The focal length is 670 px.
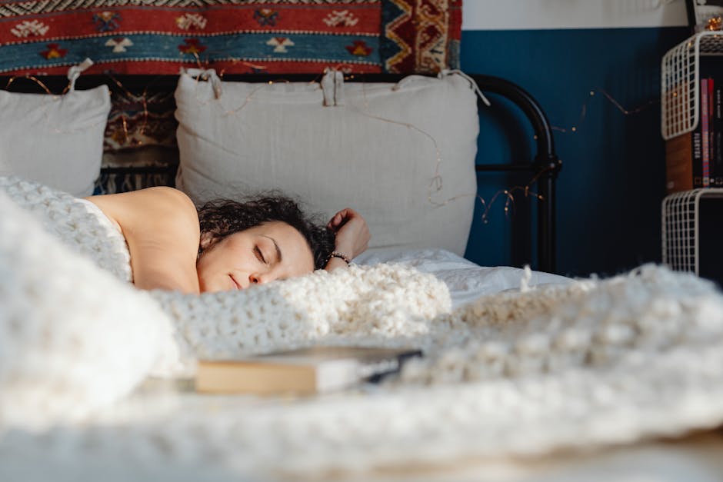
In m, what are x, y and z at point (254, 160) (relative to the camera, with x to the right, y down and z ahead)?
(-0.29, -0.22, 1.80)

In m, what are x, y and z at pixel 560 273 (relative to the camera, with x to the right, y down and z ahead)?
(0.68, 0.11, 2.28)

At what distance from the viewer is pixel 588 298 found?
0.60 metres

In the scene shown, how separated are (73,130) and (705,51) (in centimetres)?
194

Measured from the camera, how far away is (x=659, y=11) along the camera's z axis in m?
2.22

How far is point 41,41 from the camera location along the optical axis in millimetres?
2123

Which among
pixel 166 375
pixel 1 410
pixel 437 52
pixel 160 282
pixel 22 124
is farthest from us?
pixel 437 52

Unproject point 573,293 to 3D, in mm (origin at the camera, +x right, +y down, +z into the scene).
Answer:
(217, 54, 688)

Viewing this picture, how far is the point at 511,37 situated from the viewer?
88.2 inches

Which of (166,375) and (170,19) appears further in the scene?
(170,19)

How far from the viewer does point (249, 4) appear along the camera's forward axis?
2105mm

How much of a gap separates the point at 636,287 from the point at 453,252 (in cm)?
133

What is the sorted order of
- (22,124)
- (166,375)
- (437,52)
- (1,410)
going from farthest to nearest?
(437,52), (22,124), (166,375), (1,410)

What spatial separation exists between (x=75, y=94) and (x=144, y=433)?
173cm

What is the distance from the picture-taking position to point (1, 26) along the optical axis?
83.3 inches

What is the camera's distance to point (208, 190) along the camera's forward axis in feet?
5.89

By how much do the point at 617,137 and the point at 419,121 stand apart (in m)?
0.81

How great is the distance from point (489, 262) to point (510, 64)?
667mm

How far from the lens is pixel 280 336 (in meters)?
0.76

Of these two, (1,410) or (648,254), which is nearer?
(1,410)

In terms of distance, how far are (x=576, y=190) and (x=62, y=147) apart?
159 cm

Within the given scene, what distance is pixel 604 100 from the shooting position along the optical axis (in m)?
2.26

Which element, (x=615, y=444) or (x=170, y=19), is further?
(x=170, y=19)
